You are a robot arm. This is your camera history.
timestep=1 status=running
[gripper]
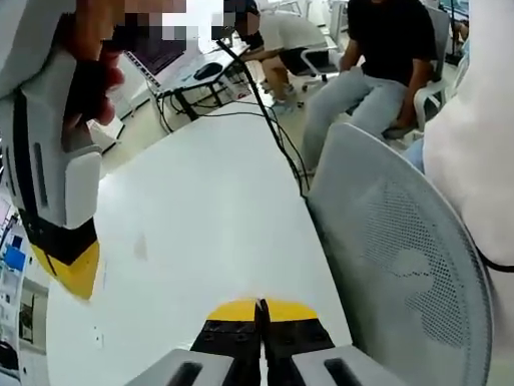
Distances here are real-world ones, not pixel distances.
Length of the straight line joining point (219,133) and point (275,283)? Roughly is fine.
18 inches

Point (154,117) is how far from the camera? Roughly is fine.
128 inches

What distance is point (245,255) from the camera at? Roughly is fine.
14 inches

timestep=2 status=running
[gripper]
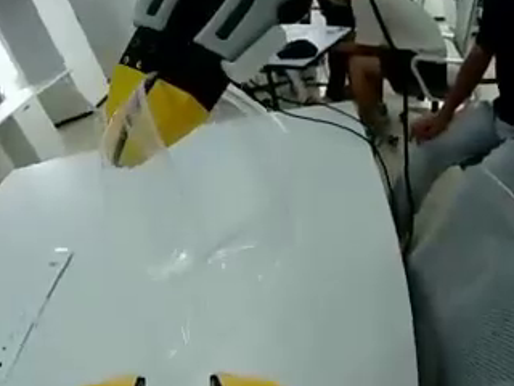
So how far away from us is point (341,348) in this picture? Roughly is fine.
14 inches

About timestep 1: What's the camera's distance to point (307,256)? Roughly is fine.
13 inches

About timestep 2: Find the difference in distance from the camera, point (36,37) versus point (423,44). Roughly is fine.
69 inches

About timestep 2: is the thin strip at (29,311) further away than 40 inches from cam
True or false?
False

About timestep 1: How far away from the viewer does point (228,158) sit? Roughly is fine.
21 inches

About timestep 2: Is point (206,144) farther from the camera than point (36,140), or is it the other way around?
Point (36,140)

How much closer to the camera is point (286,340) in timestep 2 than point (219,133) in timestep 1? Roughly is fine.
9 inches

